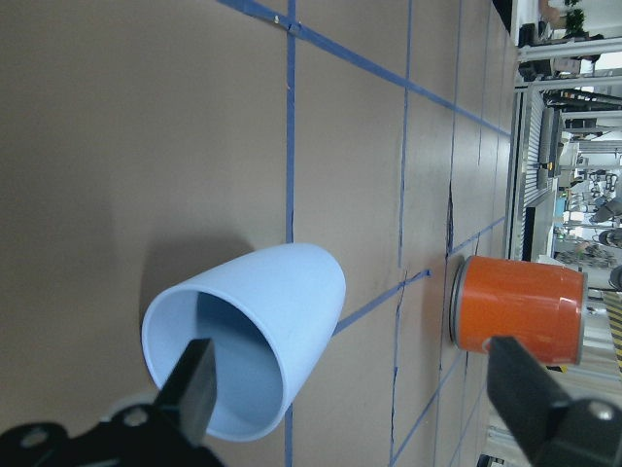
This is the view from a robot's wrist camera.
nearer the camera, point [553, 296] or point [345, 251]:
point [345, 251]
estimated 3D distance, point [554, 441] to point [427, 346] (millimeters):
697
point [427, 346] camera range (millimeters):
761
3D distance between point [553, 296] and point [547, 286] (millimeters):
21
